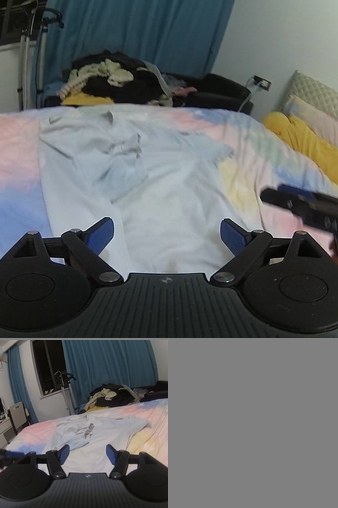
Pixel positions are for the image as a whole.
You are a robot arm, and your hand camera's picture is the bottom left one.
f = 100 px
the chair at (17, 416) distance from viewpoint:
117.4 centimeters
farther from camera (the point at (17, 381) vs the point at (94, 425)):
the point at (17, 381)
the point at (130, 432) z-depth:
37.3 centimeters
